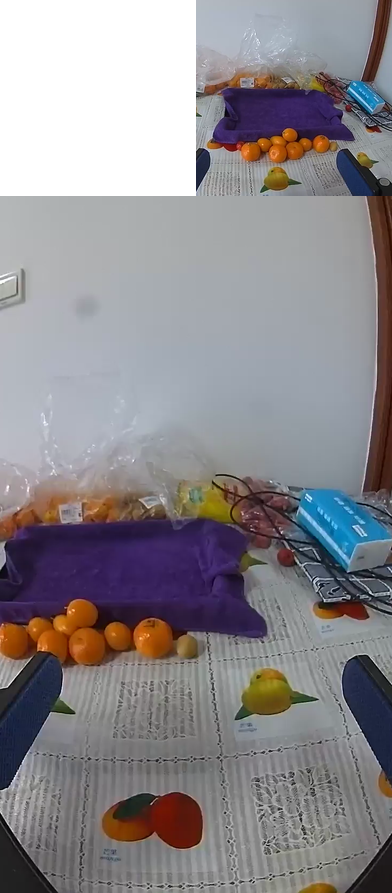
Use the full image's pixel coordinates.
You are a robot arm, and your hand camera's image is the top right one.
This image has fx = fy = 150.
**Question:** Which object has the greater depth, the oranges @ [281, 147] or the point at [341, 40]?
**Answer:** Between the oranges @ [281, 147] and the point at [341, 40], the greater distance from the camera belongs to the point at [341, 40].

**Question:** The point at [349, 40] is how far from the camera in centimetres?
**Answer:** By my estimate, the point at [349, 40] is 70.6 cm from the camera.

**Question:** Depth-wise, which is further back, the point at [226, 97] or the point at [209, 87]?
**Answer:** Of the point at [226, 97] and the point at [209, 87], the camera is farther from the point at [209, 87].

**Question:** Does the point at [334, 142] lie beyond 60 cm of the camera? Write 1 for yes and 0 for no.
**Answer:** 0

**Question:** depth from camera for the point at [356, 148]
Answer in centimetres.
**Answer:** The distance from the camera to the point at [356, 148] is 39.8 cm.

**Question:** Estimate depth: the point at [329, 109]. Answer in centimetres.
**Answer:** Relative to the camera, the point at [329, 109] sits at a depth of 48.2 cm.

